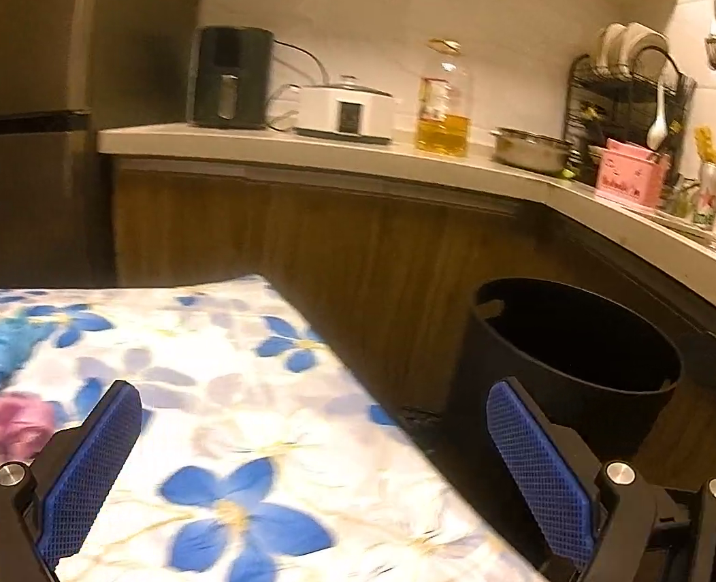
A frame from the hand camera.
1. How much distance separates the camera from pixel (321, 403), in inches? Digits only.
13.3
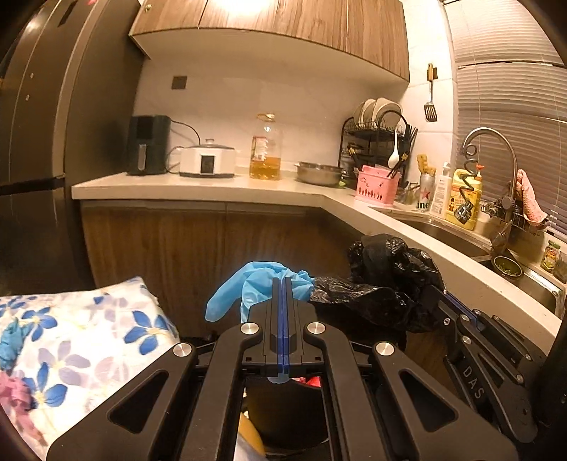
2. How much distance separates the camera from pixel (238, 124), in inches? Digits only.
45.0
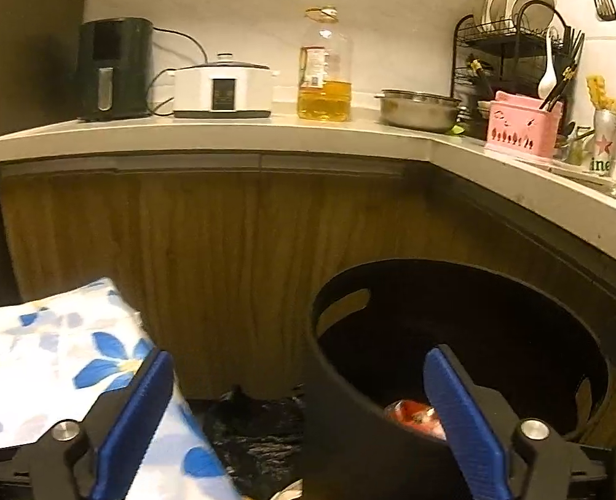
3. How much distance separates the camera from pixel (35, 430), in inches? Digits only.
7.8
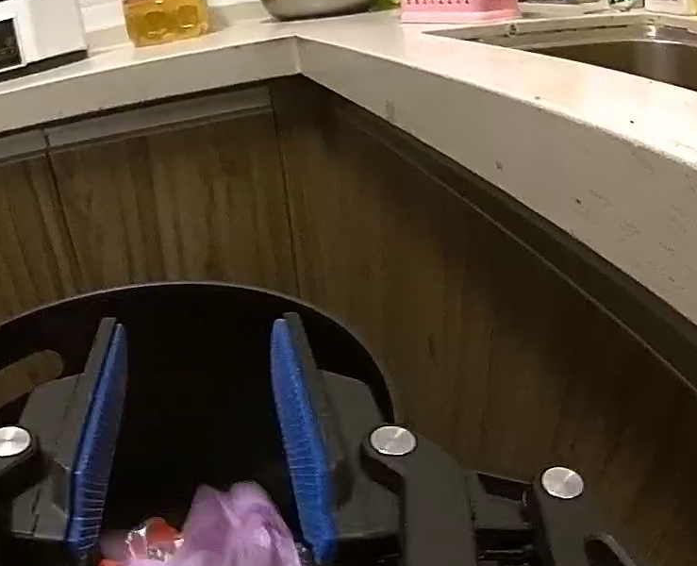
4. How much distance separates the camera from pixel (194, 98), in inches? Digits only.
26.6
